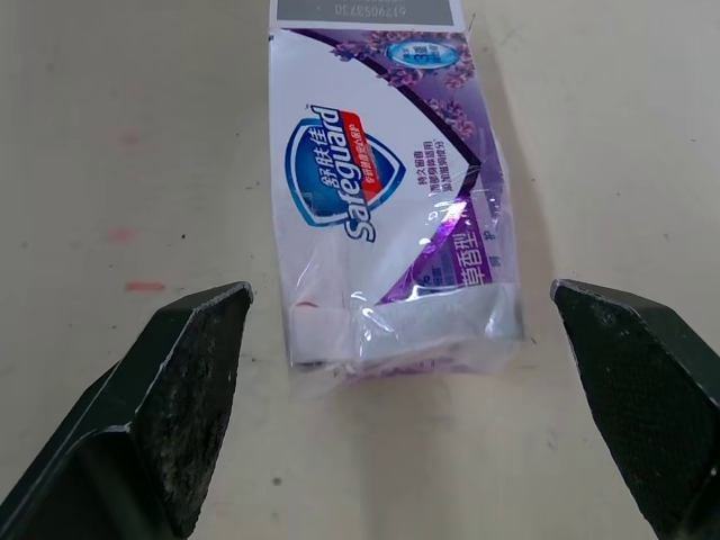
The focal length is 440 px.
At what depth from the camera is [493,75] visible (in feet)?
0.55

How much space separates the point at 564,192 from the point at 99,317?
15.4cm

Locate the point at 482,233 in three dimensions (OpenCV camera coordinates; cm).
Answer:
(3.0, -0.9, 10.8)

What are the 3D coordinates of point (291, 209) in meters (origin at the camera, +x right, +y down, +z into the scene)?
(-0.017, -0.015, 0.108)

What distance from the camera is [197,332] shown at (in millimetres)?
74

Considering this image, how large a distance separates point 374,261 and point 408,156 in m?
0.03

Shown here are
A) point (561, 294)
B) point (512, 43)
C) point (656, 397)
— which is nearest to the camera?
point (656, 397)

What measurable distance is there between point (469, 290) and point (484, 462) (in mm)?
50

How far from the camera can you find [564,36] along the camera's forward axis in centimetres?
18.0

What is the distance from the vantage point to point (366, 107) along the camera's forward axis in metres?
0.12

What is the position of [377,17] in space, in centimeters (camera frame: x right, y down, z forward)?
(0.5, -7.8, 13.5)

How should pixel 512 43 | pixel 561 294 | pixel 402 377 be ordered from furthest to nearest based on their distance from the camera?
pixel 512 43, pixel 402 377, pixel 561 294

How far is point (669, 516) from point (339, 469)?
2.90 inches

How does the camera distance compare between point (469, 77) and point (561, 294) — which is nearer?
point (561, 294)

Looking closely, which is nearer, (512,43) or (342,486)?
(342,486)

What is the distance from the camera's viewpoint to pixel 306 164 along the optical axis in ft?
0.36

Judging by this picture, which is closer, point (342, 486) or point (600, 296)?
point (600, 296)

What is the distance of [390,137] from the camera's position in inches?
4.59

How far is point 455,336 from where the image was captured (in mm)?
100

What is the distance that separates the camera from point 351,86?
0.401ft

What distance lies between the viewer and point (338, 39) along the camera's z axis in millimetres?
129

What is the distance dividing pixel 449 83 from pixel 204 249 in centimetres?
8.8
